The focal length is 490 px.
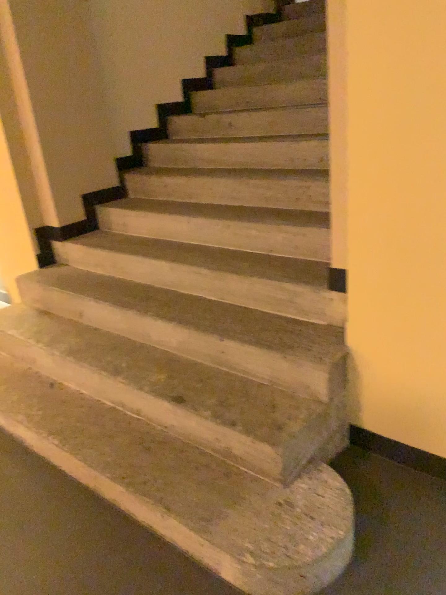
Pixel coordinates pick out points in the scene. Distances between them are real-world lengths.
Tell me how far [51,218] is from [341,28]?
2.21m

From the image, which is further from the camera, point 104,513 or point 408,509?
point 104,513

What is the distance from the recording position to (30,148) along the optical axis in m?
2.98

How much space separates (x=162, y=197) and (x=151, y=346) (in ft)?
3.94

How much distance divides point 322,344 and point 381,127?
0.82 m

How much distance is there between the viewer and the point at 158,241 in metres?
2.87

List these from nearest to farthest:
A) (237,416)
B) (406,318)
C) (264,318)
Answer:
(406,318)
(237,416)
(264,318)

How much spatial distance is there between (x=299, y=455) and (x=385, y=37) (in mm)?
1352

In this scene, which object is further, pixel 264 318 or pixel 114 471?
pixel 264 318

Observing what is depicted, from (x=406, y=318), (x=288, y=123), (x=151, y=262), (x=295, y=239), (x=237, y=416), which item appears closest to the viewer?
(x=406, y=318)

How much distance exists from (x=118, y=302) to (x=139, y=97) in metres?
1.82

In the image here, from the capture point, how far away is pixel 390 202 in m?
1.56

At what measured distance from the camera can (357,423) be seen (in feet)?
6.38

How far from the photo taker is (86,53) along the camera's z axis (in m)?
3.09

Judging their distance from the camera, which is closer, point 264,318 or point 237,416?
point 237,416

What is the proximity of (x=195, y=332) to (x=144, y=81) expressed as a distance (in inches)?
90.7

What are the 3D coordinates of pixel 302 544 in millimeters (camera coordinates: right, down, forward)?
(234, 739, 1443)

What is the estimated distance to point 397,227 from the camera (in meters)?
1.58

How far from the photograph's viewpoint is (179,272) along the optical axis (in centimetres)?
251

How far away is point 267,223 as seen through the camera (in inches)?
103

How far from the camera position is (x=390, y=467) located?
188cm

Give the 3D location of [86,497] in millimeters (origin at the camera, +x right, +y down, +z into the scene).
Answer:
(-523, 793, 1899)

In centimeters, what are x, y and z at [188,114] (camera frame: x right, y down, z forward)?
(-26, -137, 381)
